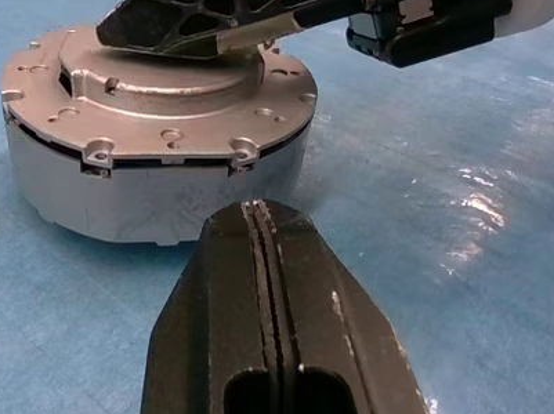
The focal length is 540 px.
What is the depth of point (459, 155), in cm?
21.2
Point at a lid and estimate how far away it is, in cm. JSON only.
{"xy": [160, 95], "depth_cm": 13.7}
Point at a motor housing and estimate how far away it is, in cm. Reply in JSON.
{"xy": [155, 182], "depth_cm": 13.3}
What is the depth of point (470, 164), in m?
0.207
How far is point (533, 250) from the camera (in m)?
0.174
